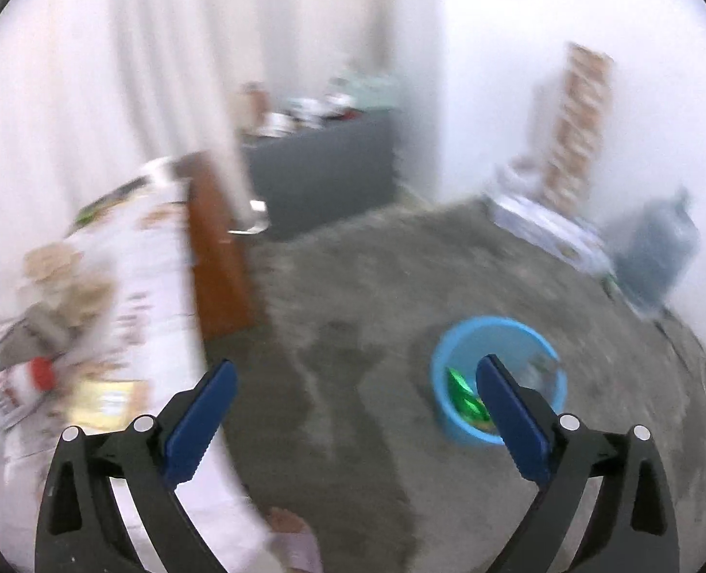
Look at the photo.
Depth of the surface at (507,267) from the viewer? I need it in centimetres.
91.6
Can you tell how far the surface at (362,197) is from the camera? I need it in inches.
45.0
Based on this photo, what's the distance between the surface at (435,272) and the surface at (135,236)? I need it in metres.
0.827
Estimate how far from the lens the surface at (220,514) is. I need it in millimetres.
141
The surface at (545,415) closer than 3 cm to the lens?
nope
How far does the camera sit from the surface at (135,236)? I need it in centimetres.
41.0
